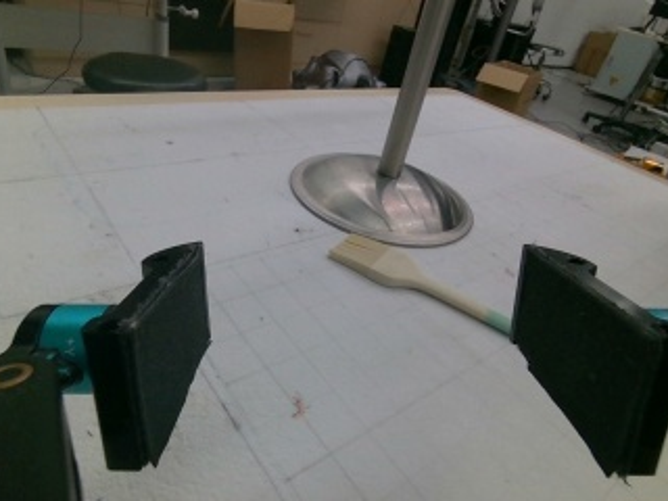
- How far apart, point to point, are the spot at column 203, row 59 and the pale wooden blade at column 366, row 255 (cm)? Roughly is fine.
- about 254 centimeters
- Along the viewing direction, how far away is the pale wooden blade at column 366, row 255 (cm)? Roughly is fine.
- about 29 centimeters
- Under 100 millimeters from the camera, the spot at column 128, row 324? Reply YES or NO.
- YES
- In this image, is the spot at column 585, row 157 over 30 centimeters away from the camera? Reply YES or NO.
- YES
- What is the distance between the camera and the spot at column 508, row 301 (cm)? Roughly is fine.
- about 28 centimeters
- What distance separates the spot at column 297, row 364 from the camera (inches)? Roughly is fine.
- about 8 inches
